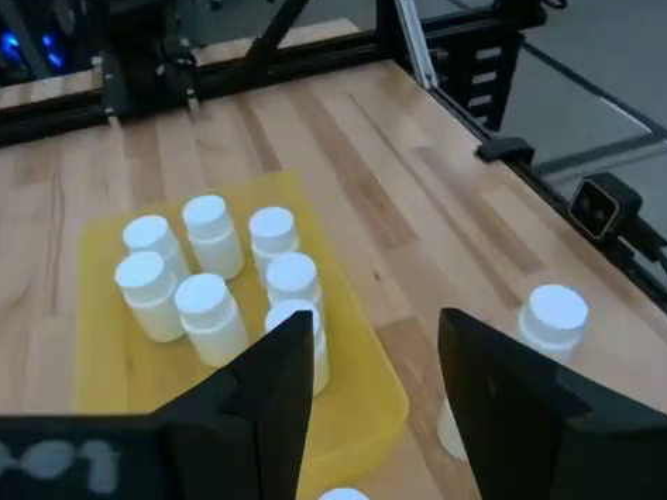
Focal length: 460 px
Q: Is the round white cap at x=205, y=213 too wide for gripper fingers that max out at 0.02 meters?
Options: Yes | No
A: Yes
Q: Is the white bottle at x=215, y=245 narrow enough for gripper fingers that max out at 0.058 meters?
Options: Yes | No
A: Yes
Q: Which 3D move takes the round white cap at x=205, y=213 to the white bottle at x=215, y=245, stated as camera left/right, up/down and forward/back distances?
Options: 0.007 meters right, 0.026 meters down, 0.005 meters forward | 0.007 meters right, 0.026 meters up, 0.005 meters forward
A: 0.007 meters right, 0.026 meters down, 0.005 meters forward
